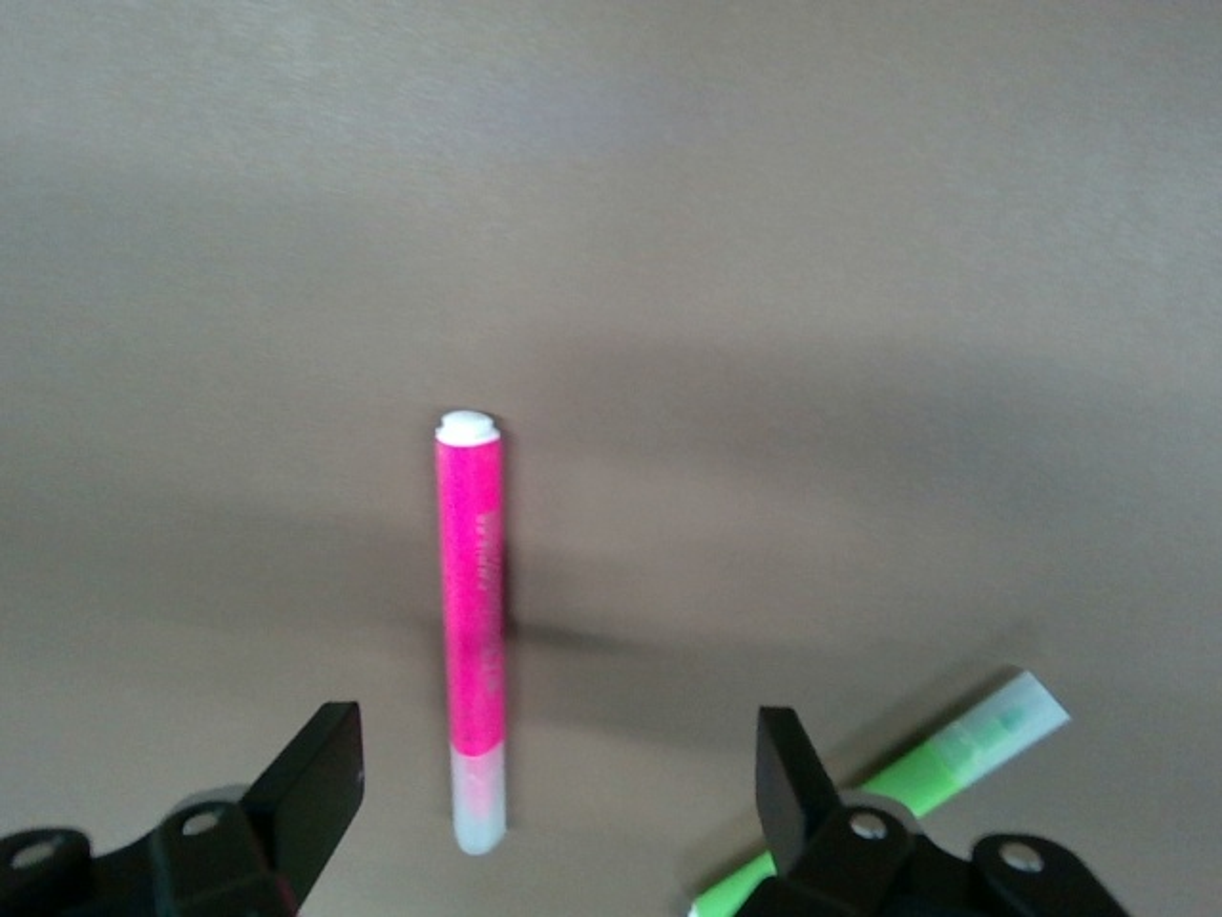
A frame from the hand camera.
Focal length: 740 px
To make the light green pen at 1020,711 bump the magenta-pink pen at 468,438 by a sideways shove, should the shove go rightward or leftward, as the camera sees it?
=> leftward
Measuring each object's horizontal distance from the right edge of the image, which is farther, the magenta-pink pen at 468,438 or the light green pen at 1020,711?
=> the magenta-pink pen
